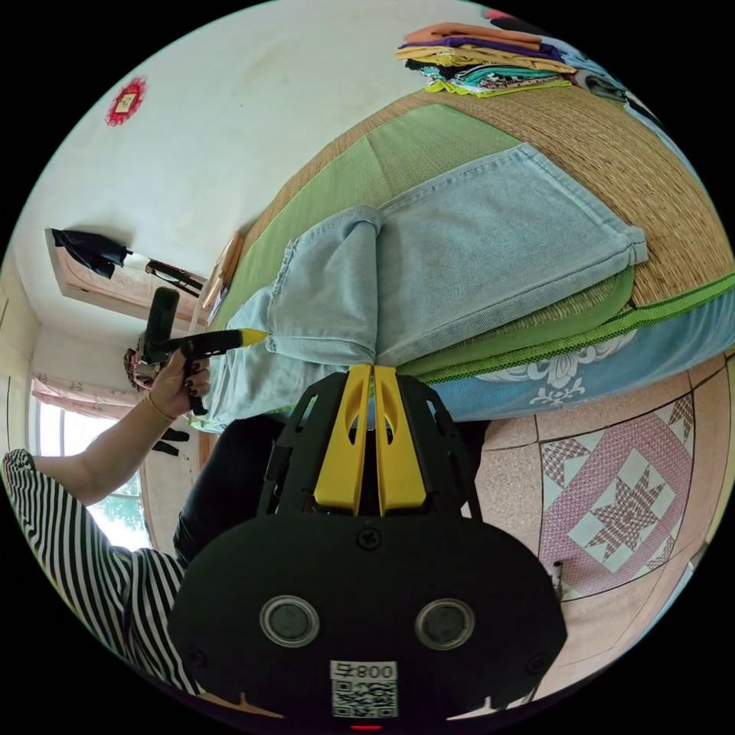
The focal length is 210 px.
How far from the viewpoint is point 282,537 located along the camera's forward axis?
1.69 inches

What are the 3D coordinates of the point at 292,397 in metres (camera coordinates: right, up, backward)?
(-0.115, -0.035, -0.302)

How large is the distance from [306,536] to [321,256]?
0.376 m

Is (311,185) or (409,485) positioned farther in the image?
(311,185)

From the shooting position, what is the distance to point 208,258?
114.9cm

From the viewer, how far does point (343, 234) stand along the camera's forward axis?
0.954 ft

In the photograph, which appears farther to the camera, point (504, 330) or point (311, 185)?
point (311, 185)

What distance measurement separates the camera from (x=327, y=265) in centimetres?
31.6

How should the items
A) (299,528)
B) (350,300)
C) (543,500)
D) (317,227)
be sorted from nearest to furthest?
1. (299,528)
2. (350,300)
3. (317,227)
4. (543,500)

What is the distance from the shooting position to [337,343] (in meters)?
0.231

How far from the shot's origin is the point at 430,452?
72 millimetres

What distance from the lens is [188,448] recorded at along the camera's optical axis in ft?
8.365

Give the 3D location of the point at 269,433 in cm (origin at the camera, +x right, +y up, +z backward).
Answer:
(-19.5, -11.5, -38.0)

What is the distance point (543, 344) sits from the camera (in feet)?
0.472

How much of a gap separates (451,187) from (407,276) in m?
0.160

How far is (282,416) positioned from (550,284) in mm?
423

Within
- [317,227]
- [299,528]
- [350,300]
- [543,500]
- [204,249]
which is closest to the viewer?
[299,528]

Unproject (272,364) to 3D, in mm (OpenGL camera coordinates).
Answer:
(-173, 17, -359)

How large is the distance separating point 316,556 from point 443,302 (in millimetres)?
215

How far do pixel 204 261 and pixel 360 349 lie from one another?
1722 millimetres

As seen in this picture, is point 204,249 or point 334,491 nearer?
point 334,491

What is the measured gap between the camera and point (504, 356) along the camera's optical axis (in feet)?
0.545

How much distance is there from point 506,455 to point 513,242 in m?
0.714
